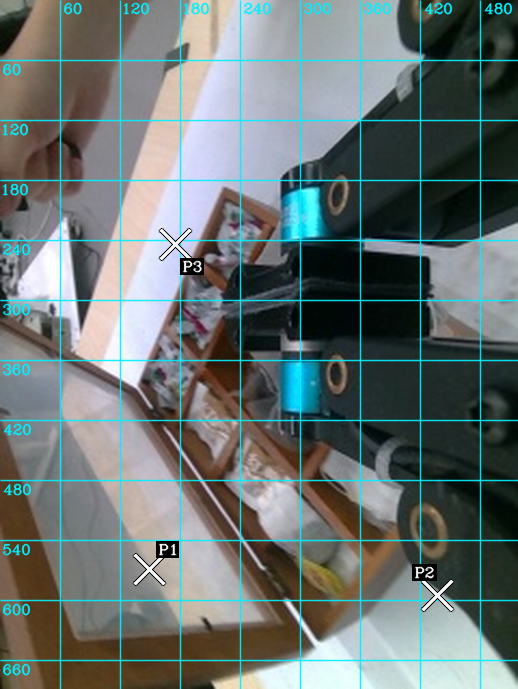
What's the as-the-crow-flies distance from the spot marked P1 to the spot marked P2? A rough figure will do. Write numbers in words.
Seventeen centimetres.
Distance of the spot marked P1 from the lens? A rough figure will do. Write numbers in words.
Twenty-two centimetres.
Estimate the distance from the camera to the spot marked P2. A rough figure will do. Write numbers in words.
Twenty-eight centimetres.
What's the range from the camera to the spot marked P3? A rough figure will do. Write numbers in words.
Fifty centimetres.
